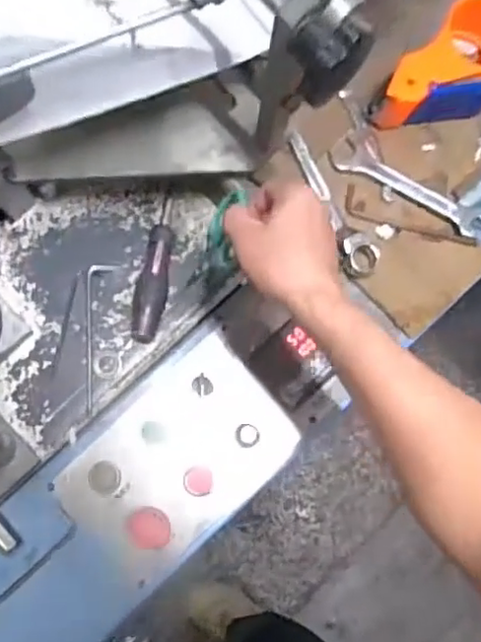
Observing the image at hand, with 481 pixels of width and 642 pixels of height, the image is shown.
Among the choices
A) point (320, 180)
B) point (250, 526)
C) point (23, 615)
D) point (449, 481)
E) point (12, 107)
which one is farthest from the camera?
point (250, 526)

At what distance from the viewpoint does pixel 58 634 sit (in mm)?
569

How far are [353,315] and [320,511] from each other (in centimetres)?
96.5

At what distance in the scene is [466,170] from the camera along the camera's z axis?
69.1cm

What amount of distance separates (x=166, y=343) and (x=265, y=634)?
66.6cm

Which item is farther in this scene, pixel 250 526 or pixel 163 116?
pixel 250 526

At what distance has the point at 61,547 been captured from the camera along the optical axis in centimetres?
58.0

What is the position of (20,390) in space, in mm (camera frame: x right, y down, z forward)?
(-219, 69, 601)

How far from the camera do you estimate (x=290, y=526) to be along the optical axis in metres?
1.277

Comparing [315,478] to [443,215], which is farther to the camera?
[315,478]

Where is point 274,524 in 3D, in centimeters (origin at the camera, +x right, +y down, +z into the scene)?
(7.2, 43.0, 126.9)

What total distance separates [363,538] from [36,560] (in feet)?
2.878

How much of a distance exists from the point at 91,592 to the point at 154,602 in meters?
0.687

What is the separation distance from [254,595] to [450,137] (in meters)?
0.921

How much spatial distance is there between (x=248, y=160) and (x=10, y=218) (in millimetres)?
249

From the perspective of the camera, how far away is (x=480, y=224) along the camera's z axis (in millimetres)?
678

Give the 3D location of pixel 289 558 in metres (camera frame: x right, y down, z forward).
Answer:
(0.103, 0.499, 1.254)

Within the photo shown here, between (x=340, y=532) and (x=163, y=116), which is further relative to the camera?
(x=340, y=532)

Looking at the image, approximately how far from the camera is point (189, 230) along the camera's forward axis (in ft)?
2.159

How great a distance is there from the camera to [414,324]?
646 mm

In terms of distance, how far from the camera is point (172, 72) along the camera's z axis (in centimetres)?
51.9

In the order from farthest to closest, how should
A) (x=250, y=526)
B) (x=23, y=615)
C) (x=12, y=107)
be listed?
(x=250, y=526) → (x=23, y=615) → (x=12, y=107)

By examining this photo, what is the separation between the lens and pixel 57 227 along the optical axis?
2.108 feet
